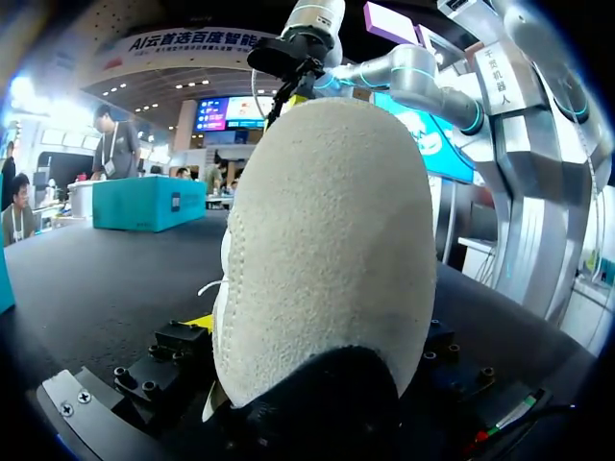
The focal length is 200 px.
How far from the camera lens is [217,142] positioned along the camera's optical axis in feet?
17.664

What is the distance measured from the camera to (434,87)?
0.327m

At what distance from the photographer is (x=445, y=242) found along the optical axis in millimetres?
1729

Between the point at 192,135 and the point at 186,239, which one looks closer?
the point at 186,239

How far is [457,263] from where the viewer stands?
1626 mm

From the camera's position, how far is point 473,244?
83.6 centimetres

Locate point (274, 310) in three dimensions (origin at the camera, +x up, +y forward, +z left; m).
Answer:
(-0.018, 0.046, 0.008)

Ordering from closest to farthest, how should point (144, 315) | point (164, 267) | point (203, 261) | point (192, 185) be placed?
1. point (144, 315)
2. point (164, 267)
3. point (203, 261)
4. point (192, 185)

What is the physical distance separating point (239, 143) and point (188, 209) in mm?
5993

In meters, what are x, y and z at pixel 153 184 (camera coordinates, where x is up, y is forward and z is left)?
(0.121, 0.379, 0.368)

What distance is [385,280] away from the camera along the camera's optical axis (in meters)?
0.047

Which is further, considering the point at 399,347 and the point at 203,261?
the point at 203,261

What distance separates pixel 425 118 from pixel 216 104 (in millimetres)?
6469

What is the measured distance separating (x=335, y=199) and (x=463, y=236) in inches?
85.06

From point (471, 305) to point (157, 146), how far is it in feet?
23.853

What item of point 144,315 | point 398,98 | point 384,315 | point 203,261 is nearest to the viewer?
point 384,315

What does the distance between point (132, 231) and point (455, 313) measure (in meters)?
0.646

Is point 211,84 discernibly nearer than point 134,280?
No

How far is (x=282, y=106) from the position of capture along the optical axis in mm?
292

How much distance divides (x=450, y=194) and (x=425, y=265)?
216.9 cm

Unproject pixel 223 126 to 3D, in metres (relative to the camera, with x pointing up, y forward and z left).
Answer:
(3.465, 5.439, 2.630)

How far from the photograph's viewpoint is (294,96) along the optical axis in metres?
0.207

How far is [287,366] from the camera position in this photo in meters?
0.043
